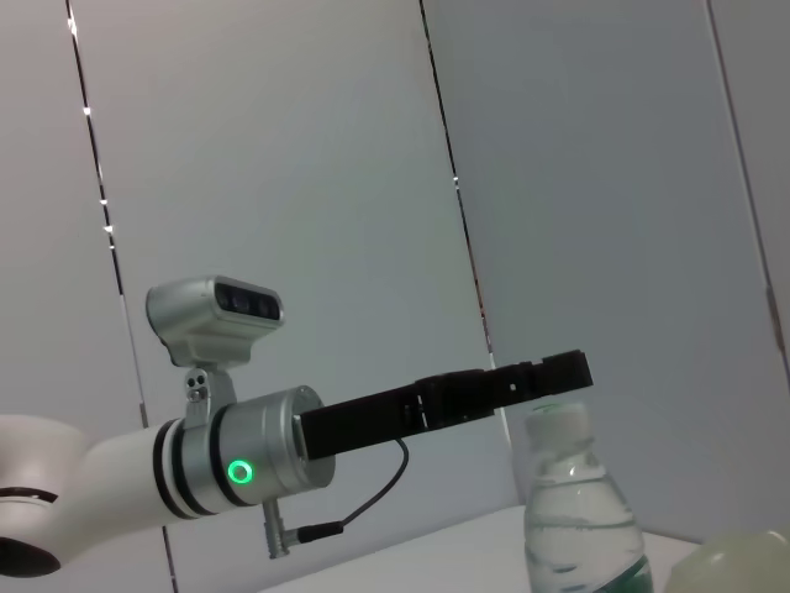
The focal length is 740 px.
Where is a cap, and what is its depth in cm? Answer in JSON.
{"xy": [556, 425], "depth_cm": 37.9}
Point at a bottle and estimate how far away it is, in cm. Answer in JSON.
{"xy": [585, 544], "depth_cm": 36.5}
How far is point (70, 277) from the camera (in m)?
0.74
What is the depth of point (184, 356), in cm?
39.1
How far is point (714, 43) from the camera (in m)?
0.56
